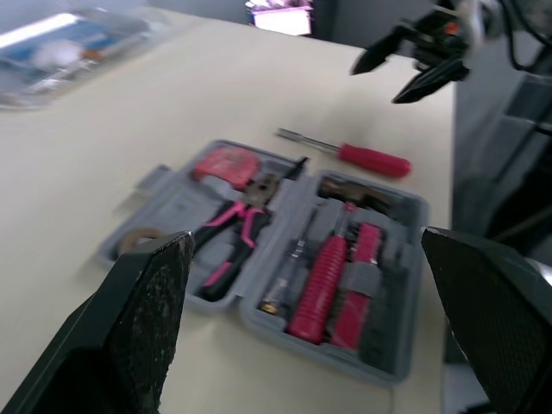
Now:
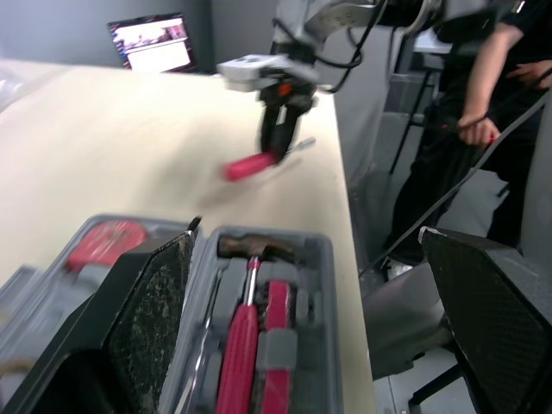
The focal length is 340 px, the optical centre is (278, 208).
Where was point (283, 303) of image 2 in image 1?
[372, 244]
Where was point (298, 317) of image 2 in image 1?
[385, 258]
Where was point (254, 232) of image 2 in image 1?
[355, 181]
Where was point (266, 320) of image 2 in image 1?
[354, 254]
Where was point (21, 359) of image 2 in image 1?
[154, 229]
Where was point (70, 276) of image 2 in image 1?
[193, 182]
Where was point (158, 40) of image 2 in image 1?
[284, 6]
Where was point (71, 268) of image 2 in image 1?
[194, 176]
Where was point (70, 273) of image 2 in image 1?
[193, 180]
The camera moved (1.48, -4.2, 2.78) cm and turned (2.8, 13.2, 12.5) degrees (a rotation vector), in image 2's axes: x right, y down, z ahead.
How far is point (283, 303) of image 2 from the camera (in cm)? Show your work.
Same point in image 1: (372, 244)
Lens distortion: small
Corrected for the turn = (372, 244) rotated by (-2.8, -13.2, -12.5) degrees = (299, 247)
Parallax in y = 247 - 303 = -56 px
Pixels from centre = 247 - 208 = 39 px
Depth = (focal length * move down - pixels from centre * move ahead) / parallax = (340 * (-4.2) - 39 * 2.78) / (-56) = (-1428 - 108.42) / (-56) = -1536.42 / (-56) = 27.4 cm
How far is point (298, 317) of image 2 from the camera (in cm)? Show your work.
Same point in image 1: (385, 258)
Lens distortion: small
Corrected for the turn = (385, 258) rotated by (-2.8, -13.2, -12.5) degrees = (314, 257)
Parallax in y = 257 - 317 = -60 px
Pixels from centre = 257 - 208 = 49 px
Depth = (focal length * move down - pixels from centre * move ahead) / parallax = (340 * (-4.2) - 49 * 2.78) / (-60) = (-1428 - 136.22) / (-60) = -1564.22 / (-60) = 26.1 cm
